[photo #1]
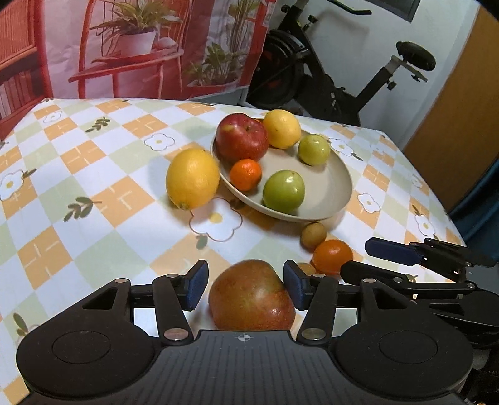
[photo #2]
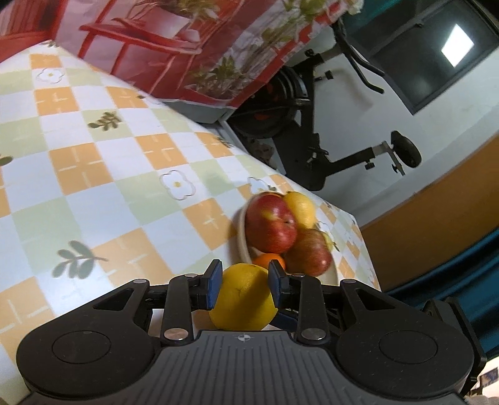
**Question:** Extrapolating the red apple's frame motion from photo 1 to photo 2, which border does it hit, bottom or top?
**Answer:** bottom

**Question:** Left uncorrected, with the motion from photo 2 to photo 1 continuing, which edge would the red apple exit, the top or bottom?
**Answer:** top

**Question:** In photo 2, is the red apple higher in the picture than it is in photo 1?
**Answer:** no

